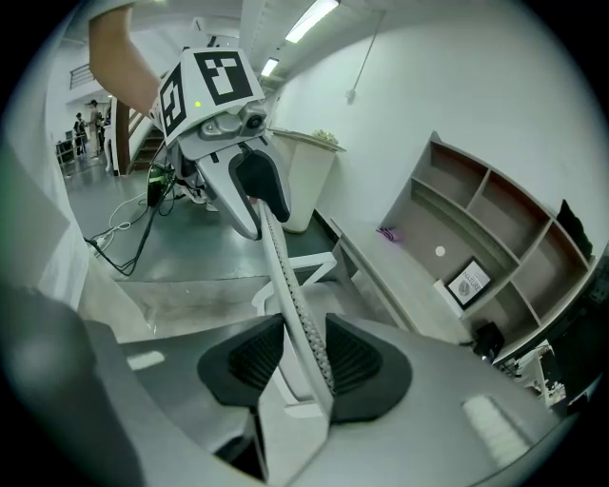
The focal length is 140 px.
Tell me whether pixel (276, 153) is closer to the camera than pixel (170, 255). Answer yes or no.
yes
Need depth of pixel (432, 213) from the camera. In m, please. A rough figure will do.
0.60
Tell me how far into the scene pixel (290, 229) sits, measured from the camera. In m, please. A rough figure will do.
1.23
